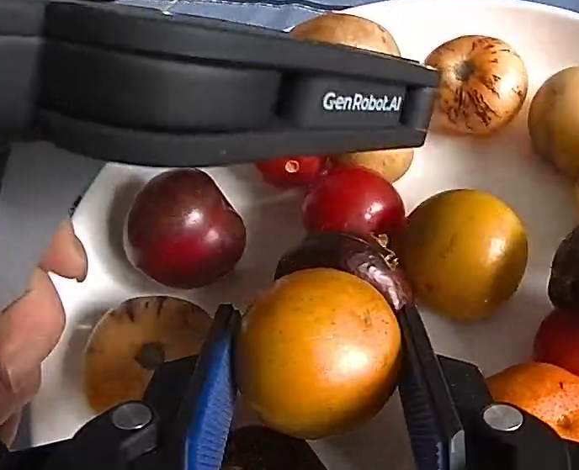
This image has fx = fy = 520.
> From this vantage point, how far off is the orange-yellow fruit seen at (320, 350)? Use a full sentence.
Judging by eye, the orange-yellow fruit seen at (320, 350) is 0.10 m from the camera.
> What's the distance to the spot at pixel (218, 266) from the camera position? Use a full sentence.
The camera is separated from the spot at pixel (218, 266) by 0.16 m.
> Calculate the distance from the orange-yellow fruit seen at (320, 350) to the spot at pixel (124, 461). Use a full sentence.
In the real scene, the orange-yellow fruit seen at (320, 350) and the spot at pixel (124, 461) are separated by 0.04 m, point to point.
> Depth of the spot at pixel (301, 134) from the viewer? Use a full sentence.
Looking through the camera, the spot at pixel (301, 134) is about 0.09 m away.
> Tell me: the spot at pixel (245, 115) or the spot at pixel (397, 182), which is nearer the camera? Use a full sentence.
Comparing how far the spot at pixel (245, 115) and the spot at pixel (397, 182) are from the camera, the nearer is the spot at pixel (245, 115).
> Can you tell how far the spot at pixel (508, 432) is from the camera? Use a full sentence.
The range from the camera to the spot at pixel (508, 432) is 0.07 m.
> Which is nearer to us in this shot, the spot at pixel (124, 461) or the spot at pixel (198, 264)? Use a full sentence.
Comparing how far the spot at pixel (124, 461) and the spot at pixel (198, 264) are from the camera, the nearer is the spot at pixel (124, 461).
